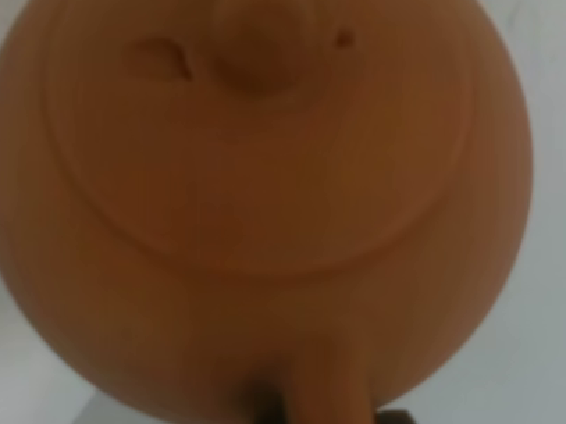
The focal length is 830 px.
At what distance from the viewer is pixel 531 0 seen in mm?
362

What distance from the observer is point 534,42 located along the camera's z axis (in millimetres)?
357

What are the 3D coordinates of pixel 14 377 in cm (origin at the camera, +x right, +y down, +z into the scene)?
(-9.2, 5.7, 28.9)

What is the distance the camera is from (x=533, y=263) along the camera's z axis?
33.4 cm

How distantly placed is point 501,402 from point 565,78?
136 mm

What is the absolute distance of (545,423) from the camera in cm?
31.9

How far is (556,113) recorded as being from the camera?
0.346 meters

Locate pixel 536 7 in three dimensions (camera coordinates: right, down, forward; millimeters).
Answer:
(108, -87, 361)

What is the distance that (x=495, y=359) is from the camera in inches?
12.98

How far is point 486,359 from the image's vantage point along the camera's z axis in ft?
1.086

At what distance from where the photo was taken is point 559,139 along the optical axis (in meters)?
0.343

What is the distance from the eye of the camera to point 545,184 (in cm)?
33.9

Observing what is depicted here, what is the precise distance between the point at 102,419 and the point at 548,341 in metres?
0.188

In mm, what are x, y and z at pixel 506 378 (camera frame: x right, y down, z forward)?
(88, 65, 326)
